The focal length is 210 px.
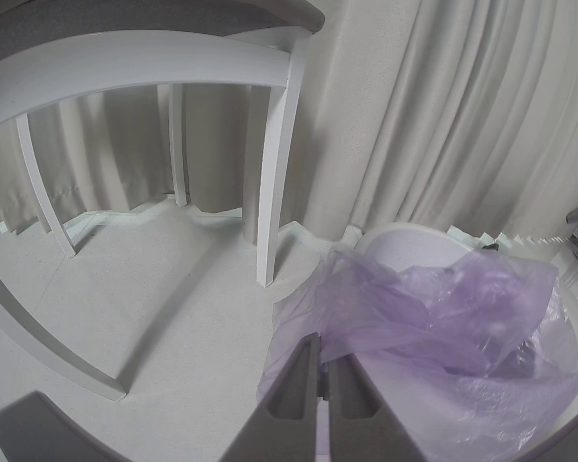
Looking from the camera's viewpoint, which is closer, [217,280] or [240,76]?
[240,76]

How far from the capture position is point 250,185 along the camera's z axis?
16.49 inches

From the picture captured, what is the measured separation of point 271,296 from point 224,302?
9.2 centimetres

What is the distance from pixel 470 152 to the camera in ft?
1.46

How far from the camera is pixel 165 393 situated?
0.24m

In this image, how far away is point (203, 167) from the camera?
1.562 feet

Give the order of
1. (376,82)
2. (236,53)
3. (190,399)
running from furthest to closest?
(376,82) → (190,399) → (236,53)

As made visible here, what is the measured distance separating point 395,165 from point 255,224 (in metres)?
0.35

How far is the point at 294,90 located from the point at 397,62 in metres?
0.24

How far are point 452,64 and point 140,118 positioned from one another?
70.3 cm

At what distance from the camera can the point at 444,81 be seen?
284 mm

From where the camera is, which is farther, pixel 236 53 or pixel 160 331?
pixel 160 331

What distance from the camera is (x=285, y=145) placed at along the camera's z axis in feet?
0.84

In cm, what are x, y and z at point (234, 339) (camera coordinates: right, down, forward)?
(-9.5, 18.2, 32.8)

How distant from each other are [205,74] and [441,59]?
0.44m

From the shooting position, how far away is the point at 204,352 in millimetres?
304

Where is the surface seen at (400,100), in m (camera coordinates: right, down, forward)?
(0.238, -0.292, 0.369)

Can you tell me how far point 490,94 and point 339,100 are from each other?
1.486 ft

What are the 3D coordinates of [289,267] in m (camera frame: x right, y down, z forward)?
(0.000, 0.084, 0.472)

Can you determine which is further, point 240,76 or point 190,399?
point 190,399

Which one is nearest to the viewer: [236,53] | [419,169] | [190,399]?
[236,53]

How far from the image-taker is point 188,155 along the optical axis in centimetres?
48.1

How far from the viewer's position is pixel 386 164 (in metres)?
0.45
